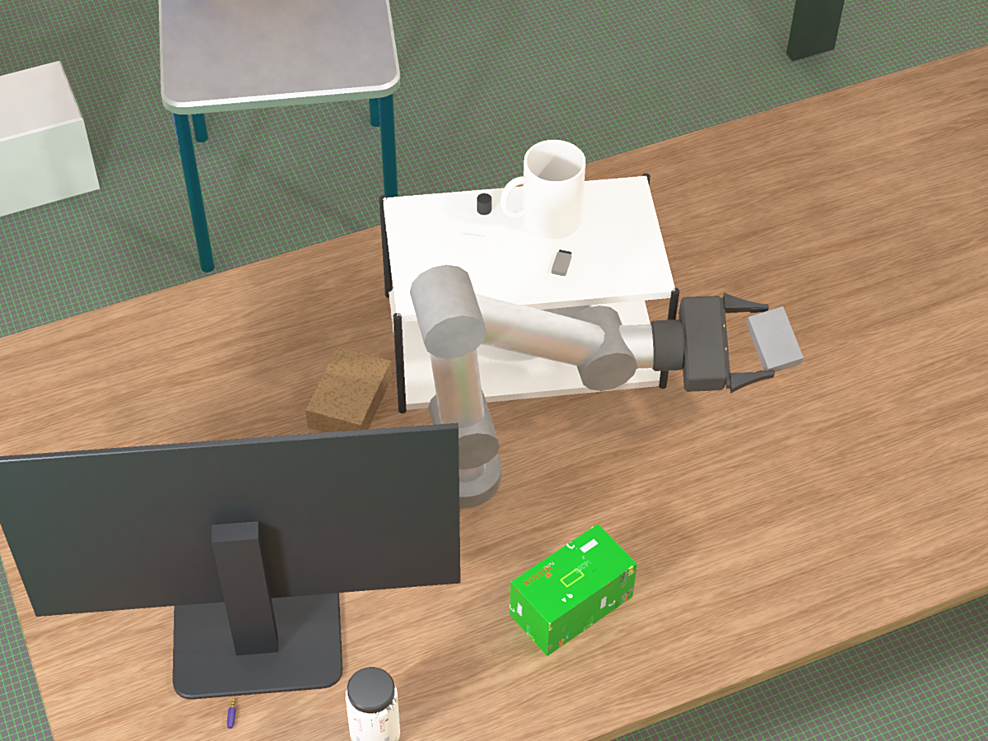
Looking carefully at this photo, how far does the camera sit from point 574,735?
221.1cm

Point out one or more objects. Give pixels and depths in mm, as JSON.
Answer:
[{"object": "box", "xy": [572, 589], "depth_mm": 2248}, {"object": "cap", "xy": [484, 203], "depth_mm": 2471}]

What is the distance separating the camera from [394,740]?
2183 millimetres

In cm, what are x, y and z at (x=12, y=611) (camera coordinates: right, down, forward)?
(-83.7, 41.9, 301.7)

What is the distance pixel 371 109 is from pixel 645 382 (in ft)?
4.638

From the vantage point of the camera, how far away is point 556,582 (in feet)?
7.395

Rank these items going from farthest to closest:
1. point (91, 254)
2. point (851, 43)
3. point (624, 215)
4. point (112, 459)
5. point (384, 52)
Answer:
point (851, 43), point (91, 254), point (384, 52), point (624, 215), point (112, 459)

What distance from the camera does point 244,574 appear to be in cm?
211.8

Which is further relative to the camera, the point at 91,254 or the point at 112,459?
the point at 91,254

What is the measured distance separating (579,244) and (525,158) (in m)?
0.148

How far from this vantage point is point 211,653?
2.270 m

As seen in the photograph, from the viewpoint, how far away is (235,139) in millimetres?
3757

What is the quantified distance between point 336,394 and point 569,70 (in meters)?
1.625

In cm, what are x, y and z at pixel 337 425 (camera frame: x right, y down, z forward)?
(-22.3, 7.8, 248.4)

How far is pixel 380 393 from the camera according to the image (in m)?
2.529

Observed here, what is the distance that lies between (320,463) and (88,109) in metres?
2.057

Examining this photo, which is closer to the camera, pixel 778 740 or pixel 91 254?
pixel 778 740

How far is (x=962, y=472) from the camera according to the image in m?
2.473
